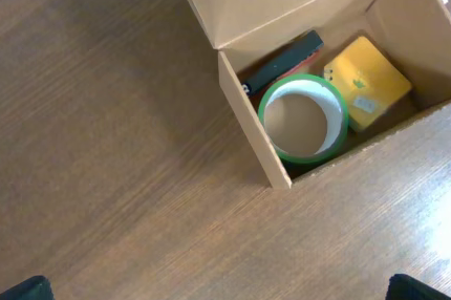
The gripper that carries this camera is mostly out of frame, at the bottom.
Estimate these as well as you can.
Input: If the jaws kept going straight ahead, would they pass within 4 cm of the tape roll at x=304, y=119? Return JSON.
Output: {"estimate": false}
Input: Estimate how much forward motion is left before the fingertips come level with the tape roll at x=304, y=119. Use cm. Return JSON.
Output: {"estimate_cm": 30.5}
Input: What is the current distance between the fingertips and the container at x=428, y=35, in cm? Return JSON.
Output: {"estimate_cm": 32.8}
